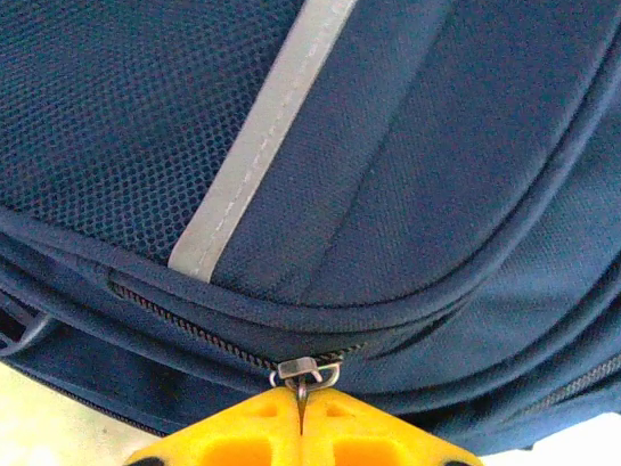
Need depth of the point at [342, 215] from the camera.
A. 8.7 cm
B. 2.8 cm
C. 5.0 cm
A
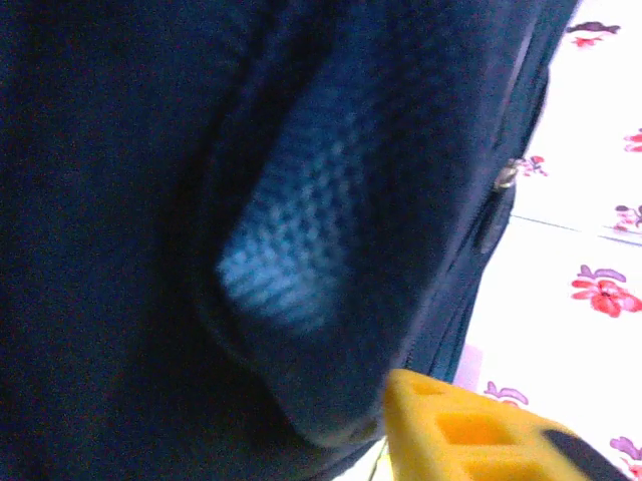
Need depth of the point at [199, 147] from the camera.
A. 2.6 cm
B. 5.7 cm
B
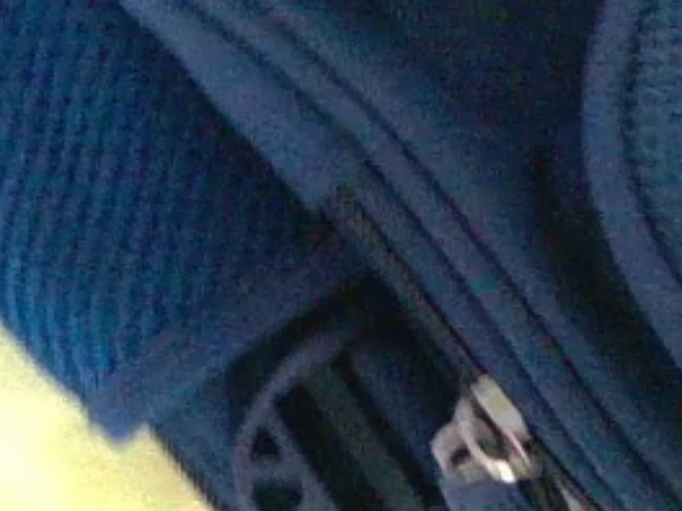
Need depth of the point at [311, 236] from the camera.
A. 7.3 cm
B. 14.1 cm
B
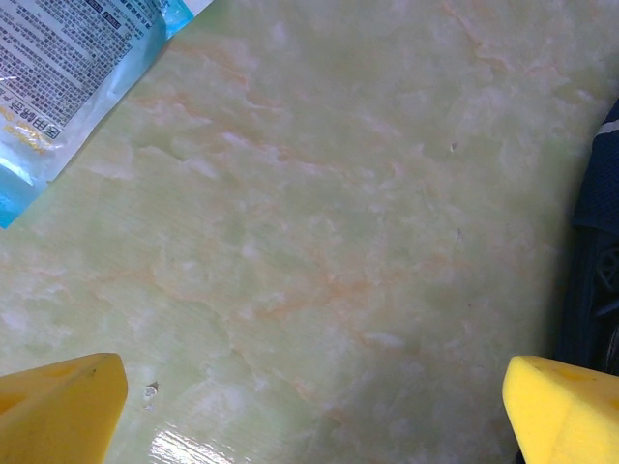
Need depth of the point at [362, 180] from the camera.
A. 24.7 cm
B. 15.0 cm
A
